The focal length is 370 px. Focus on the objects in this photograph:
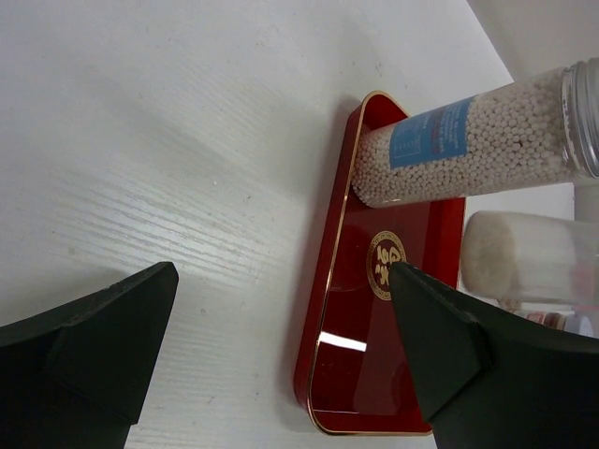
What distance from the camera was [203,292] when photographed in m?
0.19

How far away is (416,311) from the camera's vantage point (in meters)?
0.11

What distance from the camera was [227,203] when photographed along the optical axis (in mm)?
204

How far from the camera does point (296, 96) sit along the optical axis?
0.802 feet

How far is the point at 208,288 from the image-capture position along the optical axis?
0.629ft

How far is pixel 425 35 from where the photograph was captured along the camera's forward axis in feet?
1.22

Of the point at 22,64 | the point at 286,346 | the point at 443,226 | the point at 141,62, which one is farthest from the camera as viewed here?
the point at 443,226

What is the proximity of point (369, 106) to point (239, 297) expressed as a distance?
0.561ft

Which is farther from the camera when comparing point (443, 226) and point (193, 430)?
point (443, 226)

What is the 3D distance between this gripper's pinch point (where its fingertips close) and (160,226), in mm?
68

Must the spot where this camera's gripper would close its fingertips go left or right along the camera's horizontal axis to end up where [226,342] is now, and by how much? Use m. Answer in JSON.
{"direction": "left", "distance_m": 0.031}

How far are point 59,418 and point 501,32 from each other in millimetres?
634

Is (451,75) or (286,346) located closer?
(286,346)

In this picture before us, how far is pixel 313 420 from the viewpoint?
207mm

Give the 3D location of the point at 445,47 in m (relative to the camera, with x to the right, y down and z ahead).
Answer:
(0.171, -0.203, 0.402)

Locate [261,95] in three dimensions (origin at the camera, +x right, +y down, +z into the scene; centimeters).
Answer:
(-1.9, -8.3, 22.5)

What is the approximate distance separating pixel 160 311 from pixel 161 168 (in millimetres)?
76

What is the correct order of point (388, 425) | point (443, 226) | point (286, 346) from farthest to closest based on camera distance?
point (443, 226) > point (388, 425) > point (286, 346)

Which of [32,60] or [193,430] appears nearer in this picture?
[32,60]

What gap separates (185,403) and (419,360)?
0.401 feet

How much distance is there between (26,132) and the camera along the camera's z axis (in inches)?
5.69

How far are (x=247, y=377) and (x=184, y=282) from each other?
66 mm

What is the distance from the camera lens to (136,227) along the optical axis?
0.558ft

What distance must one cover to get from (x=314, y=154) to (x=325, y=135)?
0.064 feet

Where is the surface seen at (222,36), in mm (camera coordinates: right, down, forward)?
(-41, -112, 210)

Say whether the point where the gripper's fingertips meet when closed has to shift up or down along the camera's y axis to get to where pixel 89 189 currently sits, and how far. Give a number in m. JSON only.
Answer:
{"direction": "up", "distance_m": 0.034}

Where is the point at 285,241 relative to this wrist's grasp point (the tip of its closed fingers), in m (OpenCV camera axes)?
(0.001, -0.009, 0.080)
